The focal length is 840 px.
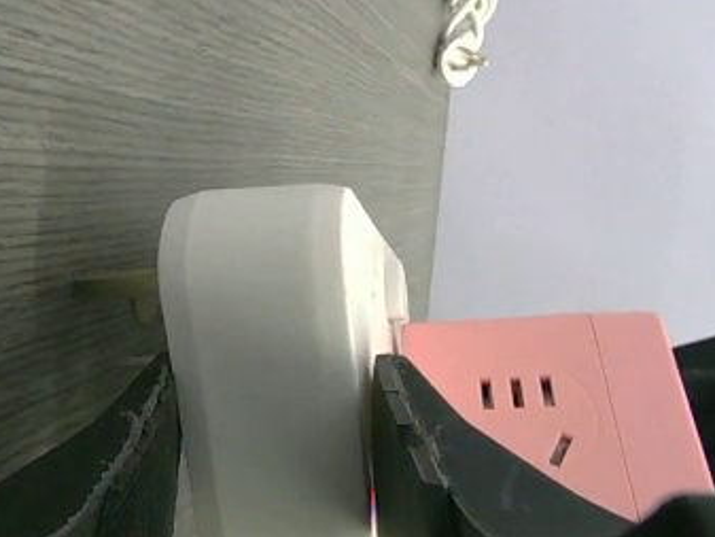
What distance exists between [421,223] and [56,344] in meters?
0.509

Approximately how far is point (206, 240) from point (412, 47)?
39.8 centimetres

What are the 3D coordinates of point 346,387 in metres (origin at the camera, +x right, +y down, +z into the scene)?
(-0.002, 0.019, 0.133)

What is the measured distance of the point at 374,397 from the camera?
0.134m

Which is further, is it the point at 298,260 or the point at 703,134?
the point at 703,134

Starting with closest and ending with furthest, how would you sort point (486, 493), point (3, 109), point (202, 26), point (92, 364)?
1. point (486, 493)
2. point (3, 109)
3. point (92, 364)
4. point (202, 26)

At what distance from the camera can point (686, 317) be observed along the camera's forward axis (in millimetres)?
753

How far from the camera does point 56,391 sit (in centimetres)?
14.4

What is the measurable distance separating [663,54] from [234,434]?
70.4 cm

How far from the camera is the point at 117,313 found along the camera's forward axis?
16.4cm

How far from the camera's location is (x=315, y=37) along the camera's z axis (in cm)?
28.5

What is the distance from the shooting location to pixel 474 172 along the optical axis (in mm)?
778

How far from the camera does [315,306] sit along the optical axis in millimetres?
131

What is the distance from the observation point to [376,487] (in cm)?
12.5

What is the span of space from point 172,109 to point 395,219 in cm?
34.2

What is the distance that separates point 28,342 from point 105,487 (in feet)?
0.185

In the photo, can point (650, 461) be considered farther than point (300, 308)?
Yes

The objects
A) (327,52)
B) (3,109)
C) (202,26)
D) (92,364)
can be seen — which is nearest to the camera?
(3,109)

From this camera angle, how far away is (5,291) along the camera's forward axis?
125 millimetres

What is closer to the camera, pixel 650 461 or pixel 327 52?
pixel 650 461

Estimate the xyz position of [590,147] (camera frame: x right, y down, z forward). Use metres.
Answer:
(0.206, -0.108, 0.759)

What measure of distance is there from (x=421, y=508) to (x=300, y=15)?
0.681 feet

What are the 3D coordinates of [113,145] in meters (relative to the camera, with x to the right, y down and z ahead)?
(-0.046, -0.023, 0.154)
